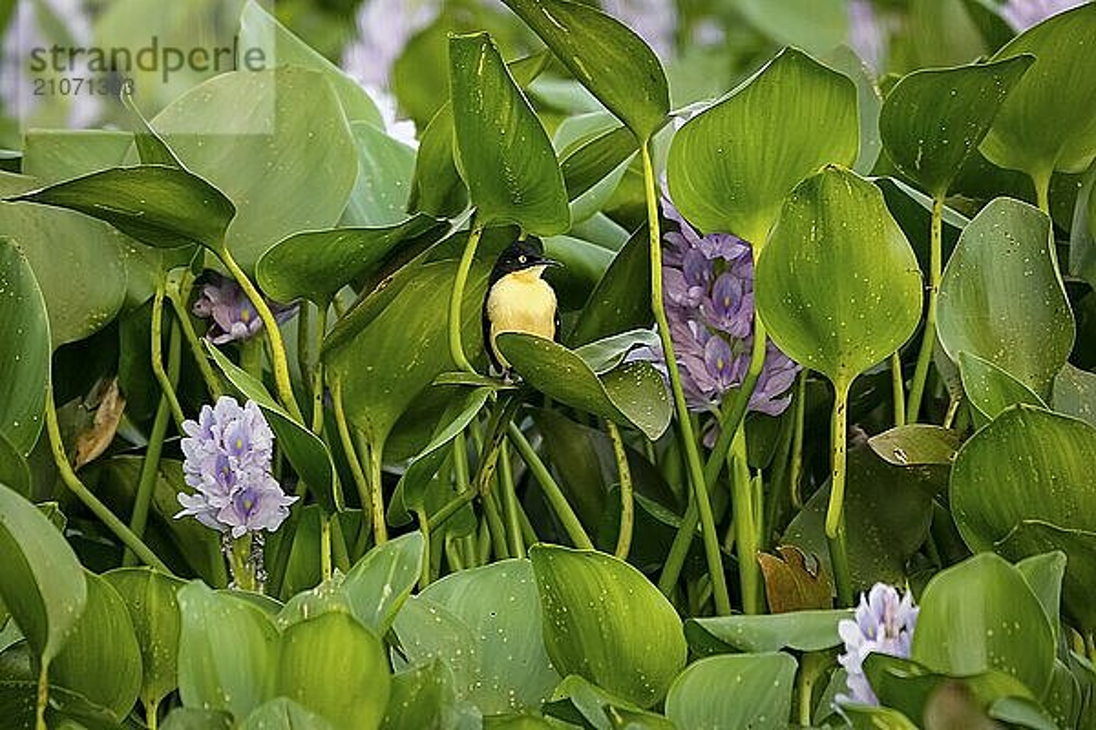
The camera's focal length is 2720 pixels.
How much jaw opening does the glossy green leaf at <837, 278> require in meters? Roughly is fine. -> 0.1 m
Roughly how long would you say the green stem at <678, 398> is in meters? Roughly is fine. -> 0.3 m
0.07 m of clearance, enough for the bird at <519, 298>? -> yes
